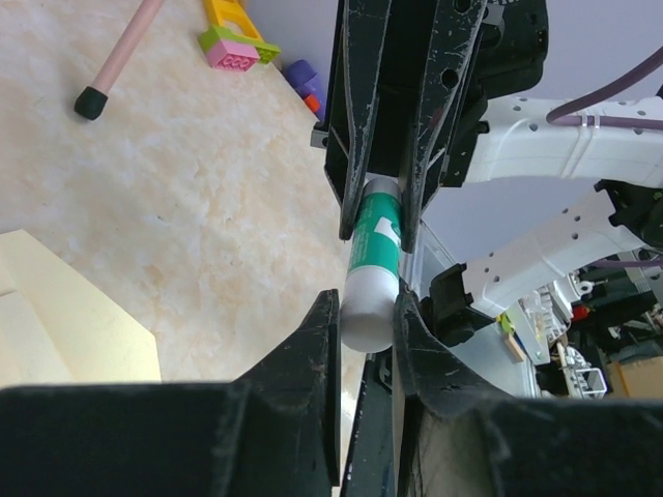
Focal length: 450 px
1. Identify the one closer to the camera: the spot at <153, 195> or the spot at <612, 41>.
the spot at <153, 195>
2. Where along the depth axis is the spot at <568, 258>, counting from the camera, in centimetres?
about 46.5 centimetres
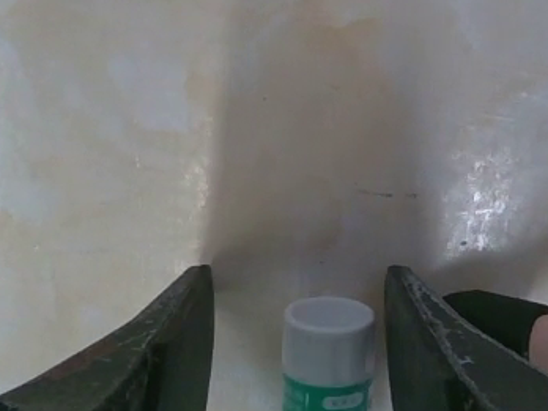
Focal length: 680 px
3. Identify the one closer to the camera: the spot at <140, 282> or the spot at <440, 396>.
the spot at <440, 396>
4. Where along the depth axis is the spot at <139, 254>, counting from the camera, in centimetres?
about 15.6 centimetres
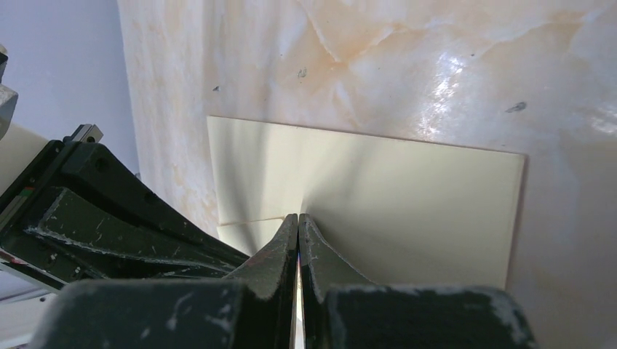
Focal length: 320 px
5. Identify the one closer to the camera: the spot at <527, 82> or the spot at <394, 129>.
the spot at <527, 82>
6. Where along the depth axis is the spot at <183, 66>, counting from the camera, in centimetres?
about 27.6 centimetres
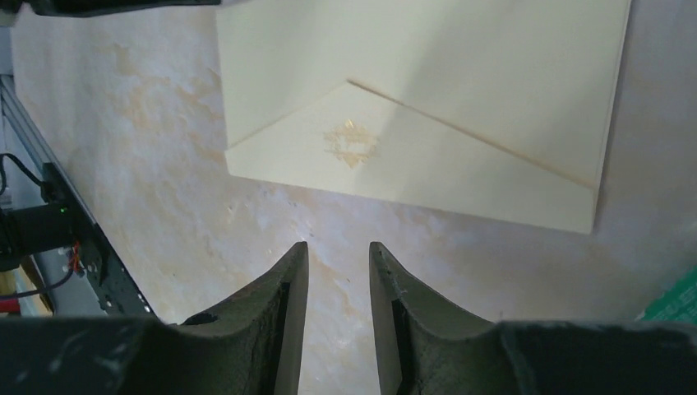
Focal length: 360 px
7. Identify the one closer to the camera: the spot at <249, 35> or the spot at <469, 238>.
the spot at <469, 238>
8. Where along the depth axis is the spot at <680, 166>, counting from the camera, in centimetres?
about 11.5 centimetres
